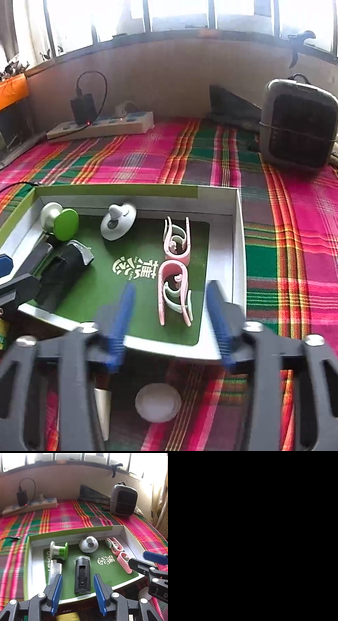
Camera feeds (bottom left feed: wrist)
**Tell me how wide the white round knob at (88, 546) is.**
0.041 metres

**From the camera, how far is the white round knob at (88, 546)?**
0.201 metres

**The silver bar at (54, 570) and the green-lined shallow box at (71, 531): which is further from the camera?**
the green-lined shallow box

